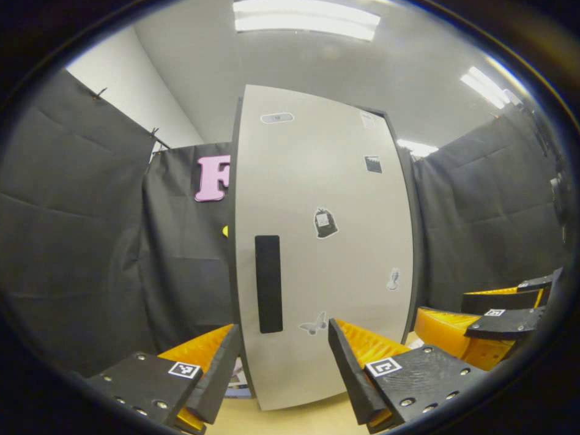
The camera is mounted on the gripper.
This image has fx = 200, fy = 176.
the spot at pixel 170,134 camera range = 1.902 metres.
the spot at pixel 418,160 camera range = 1.249 metres.
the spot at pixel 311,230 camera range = 0.344 metres.
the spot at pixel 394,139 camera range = 0.416 metres.
